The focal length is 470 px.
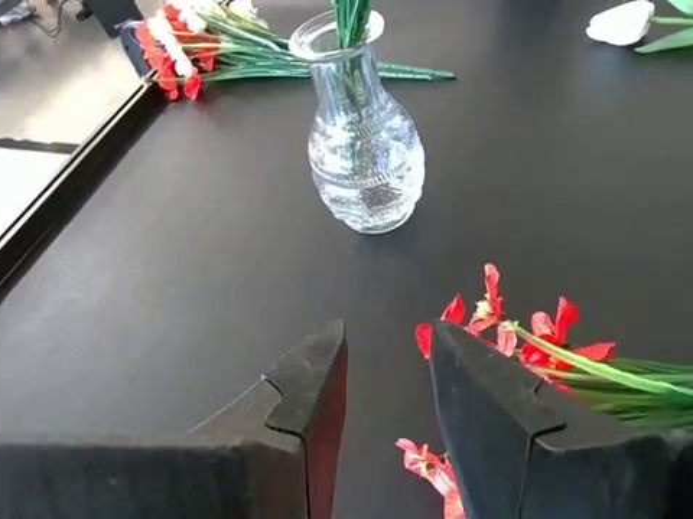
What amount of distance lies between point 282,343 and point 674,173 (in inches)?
10.71

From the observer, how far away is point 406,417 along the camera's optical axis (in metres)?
0.24

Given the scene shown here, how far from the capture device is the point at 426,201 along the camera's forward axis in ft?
1.08

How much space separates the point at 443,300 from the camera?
0.913 ft

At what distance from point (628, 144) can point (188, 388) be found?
0.33 metres

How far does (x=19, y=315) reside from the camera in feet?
1.16

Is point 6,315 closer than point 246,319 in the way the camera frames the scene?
No

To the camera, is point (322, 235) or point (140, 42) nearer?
point (322, 235)

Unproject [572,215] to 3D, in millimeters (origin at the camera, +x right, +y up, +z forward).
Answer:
(143, 28, 294)

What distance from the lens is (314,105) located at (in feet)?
1.43

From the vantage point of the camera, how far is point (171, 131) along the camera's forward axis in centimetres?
46.3

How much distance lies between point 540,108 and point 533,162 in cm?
6.1

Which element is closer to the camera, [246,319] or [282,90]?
[246,319]

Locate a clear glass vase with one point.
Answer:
(365, 142)

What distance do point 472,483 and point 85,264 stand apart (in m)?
0.37

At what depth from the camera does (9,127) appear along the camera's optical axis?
2524 millimetres

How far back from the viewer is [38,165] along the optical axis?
2.22 metres

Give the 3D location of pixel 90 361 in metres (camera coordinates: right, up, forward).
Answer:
(-0.171, -0.068, 0.311)
